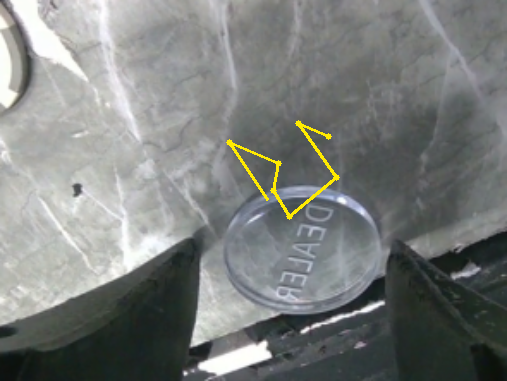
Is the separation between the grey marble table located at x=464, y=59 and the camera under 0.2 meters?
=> yes
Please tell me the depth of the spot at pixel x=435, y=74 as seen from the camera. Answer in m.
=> 0.117
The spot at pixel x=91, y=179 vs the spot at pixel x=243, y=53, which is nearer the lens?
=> spot at pixel x=243, y=53
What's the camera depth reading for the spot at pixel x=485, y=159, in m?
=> 0.131
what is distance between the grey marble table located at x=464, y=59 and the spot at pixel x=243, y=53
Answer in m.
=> 0.056
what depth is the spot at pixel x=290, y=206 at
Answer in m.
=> 0.143
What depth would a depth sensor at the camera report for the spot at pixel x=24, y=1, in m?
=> 0.113
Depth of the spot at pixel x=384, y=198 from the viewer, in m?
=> 0.141
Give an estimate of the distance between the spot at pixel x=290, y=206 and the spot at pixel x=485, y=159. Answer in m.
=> 0.059
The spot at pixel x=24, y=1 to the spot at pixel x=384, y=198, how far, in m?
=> 0.105
